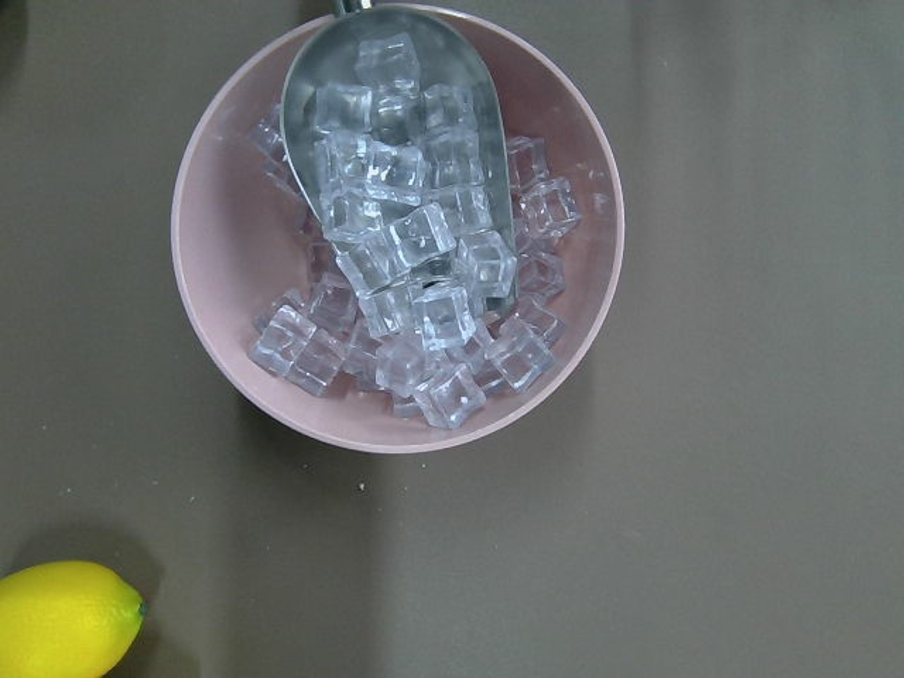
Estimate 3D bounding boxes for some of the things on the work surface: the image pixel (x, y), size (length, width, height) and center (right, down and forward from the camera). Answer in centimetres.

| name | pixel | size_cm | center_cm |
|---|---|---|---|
| pink bowl | [235, 250] | [19.8, 19.4, 9.5] | [-2.2, -4.6, 33.6] |

